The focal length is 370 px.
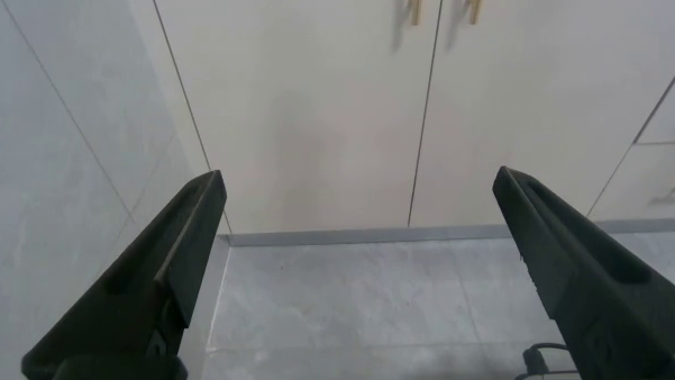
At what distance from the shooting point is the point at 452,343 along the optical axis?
728 mm

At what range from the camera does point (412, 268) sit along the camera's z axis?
86.3 cm

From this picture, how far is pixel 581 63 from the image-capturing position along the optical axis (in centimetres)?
59.1

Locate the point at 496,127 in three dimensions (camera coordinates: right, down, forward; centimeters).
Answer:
(28.4, -11.1, 66.0)

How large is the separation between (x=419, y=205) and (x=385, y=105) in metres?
0.253

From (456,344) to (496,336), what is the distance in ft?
0.286

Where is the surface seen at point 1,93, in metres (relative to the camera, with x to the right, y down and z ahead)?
(-0.279, -0.080, 0.300)

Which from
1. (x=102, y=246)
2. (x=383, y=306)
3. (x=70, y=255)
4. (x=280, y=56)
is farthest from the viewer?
(x=383, y=306)

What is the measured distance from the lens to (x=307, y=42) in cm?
53.6

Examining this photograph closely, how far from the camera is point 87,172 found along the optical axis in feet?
1.310

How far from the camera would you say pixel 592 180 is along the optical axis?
76.3 cm

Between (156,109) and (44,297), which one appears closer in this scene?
(44,297)

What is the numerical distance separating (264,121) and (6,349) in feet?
1.415

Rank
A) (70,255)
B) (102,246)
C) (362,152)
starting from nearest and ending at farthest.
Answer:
1. (70,255)
2. (102,246)
3. (362,152)

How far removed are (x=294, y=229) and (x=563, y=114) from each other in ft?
1.825

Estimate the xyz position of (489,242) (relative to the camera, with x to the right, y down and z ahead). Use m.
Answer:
(0.379, 0.131, 0.921)

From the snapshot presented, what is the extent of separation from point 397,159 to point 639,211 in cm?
60.6

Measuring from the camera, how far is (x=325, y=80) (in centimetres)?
57.7

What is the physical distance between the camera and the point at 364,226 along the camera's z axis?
80.0 cm

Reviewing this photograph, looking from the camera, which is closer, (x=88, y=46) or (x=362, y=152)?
(x=88, y=46)

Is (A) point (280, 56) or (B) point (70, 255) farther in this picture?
(A) point (280, 56)

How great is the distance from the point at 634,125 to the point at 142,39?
843 millimetres

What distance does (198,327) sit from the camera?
68.9 cm
